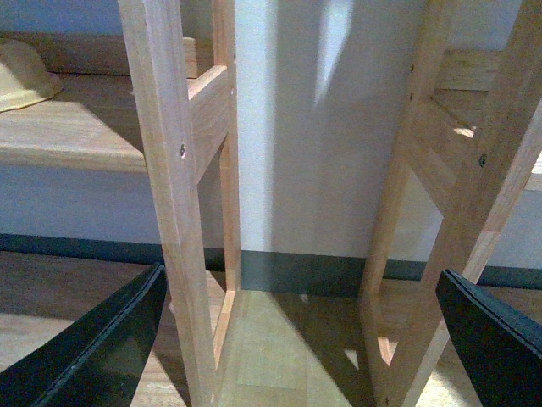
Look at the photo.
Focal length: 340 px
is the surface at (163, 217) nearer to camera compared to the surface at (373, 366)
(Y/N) Y
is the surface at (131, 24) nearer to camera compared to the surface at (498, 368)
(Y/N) N
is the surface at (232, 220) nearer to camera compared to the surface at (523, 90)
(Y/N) N
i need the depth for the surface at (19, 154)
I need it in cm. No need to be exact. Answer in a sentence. It's roughly 28 cm from the lens.
